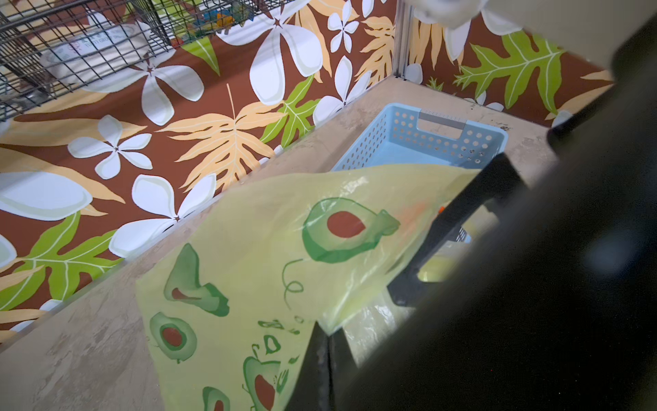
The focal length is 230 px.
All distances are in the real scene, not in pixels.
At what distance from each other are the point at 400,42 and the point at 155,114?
2.122ft

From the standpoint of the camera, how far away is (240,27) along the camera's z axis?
0.395 meters

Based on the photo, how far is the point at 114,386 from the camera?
0.311 m

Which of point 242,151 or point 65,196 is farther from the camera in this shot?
point 242,151

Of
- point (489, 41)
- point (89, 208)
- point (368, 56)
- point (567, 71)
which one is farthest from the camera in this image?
point (368, 56)

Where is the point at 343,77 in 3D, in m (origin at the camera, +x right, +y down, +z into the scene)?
(0.044, -0.312, 0.608)

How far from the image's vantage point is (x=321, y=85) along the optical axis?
57.2 cm

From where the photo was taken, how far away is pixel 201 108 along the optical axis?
0.417 m

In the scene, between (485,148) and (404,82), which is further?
(404,82)

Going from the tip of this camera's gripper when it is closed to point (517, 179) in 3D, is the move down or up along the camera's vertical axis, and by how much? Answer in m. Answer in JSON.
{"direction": "up", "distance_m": 0.060}

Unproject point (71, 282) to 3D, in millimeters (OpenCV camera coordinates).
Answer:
(-463, 134, 415)

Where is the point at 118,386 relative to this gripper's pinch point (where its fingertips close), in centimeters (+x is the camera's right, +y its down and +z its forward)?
(-28.2, 18.1, 21.5)

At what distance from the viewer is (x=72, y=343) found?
1.158ft

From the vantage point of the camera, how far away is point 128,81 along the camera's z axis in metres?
0.334

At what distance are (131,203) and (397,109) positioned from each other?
526 millimetres

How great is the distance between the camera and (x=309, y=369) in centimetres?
6.8

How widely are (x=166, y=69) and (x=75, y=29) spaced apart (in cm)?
9.6

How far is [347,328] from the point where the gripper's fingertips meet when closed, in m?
0.034

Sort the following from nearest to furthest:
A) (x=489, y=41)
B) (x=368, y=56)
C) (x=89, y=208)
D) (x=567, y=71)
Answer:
1. (x=89, y=208)
2. (x=567, y=71)
3. (x=489, y=41)
4. (x=368, y=56)

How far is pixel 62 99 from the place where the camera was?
300mm

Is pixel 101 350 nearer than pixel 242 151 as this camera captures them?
Yes

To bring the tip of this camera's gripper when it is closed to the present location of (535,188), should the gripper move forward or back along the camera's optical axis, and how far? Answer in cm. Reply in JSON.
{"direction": "back", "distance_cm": 4.3}

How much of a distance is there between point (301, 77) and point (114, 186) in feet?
1.341

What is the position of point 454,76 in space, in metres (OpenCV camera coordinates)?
(0.350, -0.326, 0.632)

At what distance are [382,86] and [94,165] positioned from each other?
2.147 ft

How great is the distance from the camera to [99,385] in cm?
31.4

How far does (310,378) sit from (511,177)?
0.108 meters
